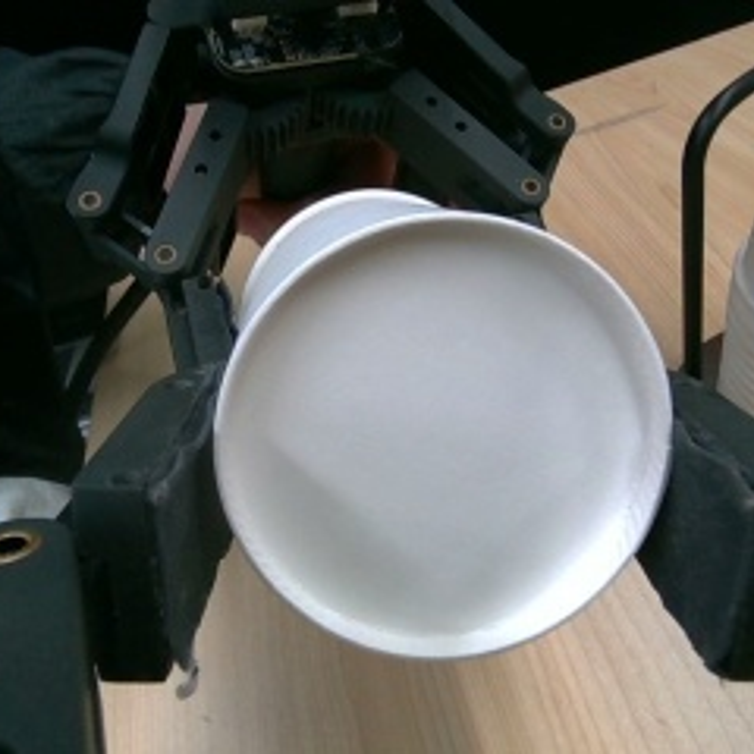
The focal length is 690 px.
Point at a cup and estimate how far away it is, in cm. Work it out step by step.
Position in the image: (444, 416)
Opposite edges: (229, 363), (655, 506)
Apparent size = √((655 − 229)² + (506 − 363)²) = 449 px
Physical size ≈ 5.3 cm
Depth = focal length × physical size ÷ apparent size = 690 × 5.3 ÷ 449 = 8.1 cm
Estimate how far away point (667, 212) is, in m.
0.374
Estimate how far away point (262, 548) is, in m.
0.080
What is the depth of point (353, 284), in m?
0.079
